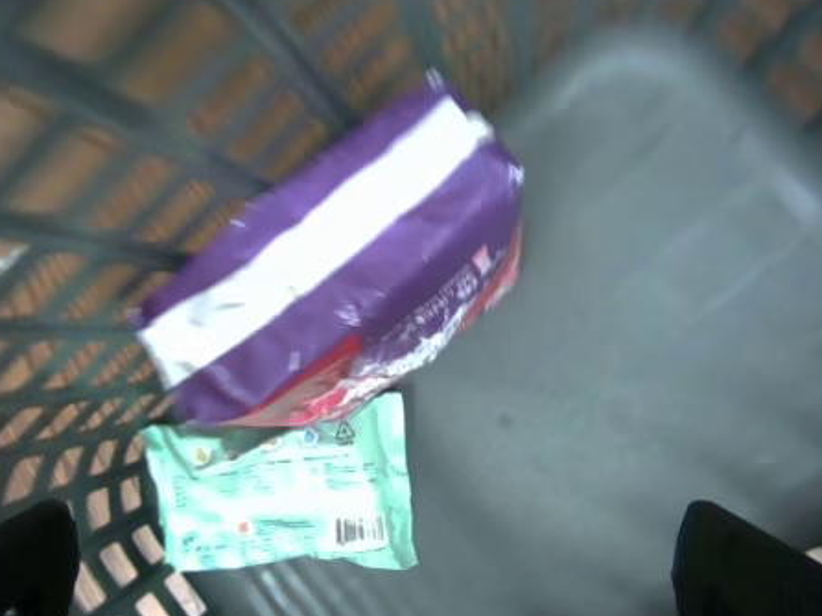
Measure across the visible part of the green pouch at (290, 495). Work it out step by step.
Actual size ≈ 12.2 cm
Endpoints: (161, 514), (407, 479)
Size in the image = √((407 − 161)² + (514 − 479)²) = 248 px
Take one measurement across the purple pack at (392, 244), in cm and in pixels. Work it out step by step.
Actual size ≈ 12.5 cm
Endpoints: (176, 395), (513, 160)
Size in the image = √((513 − 176)² + (395 − 160)²) = 411 px
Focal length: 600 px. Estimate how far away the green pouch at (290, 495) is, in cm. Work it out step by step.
Distance from the camera = focal length × actual size ÷ size in the image = 600 × 12.2 ÷ 248 = 29.5 cm
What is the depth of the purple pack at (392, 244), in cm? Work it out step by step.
Distance from the camera = focal length × actual size ÷ size in the image = 600 × 12.5 ÷ 411 = 18.2 cm
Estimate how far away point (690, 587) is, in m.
0.091
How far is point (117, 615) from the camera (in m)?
0.267
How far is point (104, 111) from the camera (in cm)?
12.7
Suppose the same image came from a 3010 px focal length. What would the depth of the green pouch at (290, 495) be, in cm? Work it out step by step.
Distance from the camera = focal length × actual size ÷ size in the image = 3010 × 12.2 ÷ 248 = 148.1 cm
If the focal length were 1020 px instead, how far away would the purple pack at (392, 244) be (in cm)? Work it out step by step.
Distance from the camera = focal length × actual size ÷ size in the image = 1020 × 12.5 ÷ 411 = 31.0 cm
